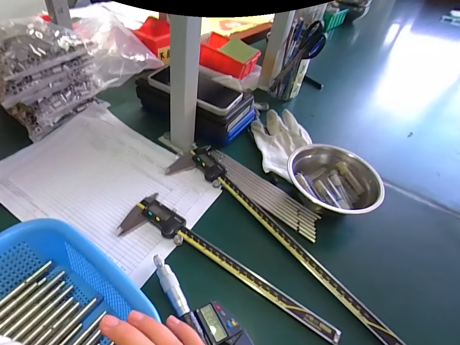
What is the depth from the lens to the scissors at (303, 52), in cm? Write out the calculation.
Edge pixels: (320, 20), (273, 91)
Actual size parallel to the image plane ≈ 17.3 cm
Size in pixels = √((320 − 273)² + (91 − 20)²) = 85 px
Focal length ≈ 290 px
Depth = focal length × actual size / size in pixels = 290 × 17.3 / 85 = 59.0 cm
